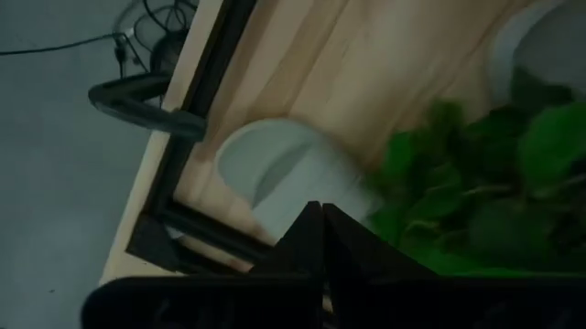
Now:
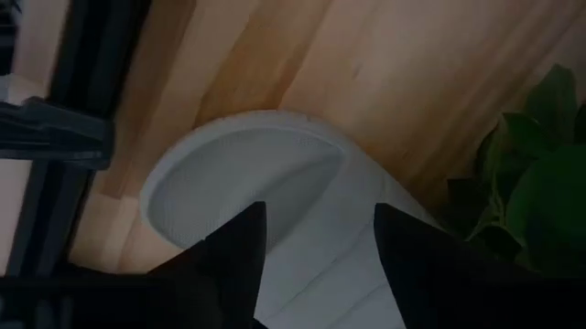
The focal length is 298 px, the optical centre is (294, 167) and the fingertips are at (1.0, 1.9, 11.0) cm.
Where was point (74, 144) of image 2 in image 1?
[189, 128]
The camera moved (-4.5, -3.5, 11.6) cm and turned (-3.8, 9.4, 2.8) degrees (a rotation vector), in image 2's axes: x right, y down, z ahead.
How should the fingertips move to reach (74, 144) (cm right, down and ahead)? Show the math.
Match in image 1: (189, 128)
Lens distortion: small
Corrected for the turn = (189, 128) rotated by (3.8, -9.4, -2.8) degrees = (126, 111)
Disparity in x = 126 - 74 = 52 px
Pixels from centre = 126 - 294 = -168 px
Depth = (focal length * move right - pixels from centre * move ahead) / disparity = (298 * (-4.5) - (-168) * 11.6) / 52 = (-1341 - (-1948.8)) / 52 = 607.8 / 52 = 11.7 cm
Right of the camera: about -8.8 cm
Down from the camera: about -0.9 cm
From the fingertips = (right, down, depth) - fingertips = (-8.8, -0.9, 11.7) - (1.0, 1.9, 11.0) = (-9.8, -2.8, 0.7) cm
Between the fingers? no
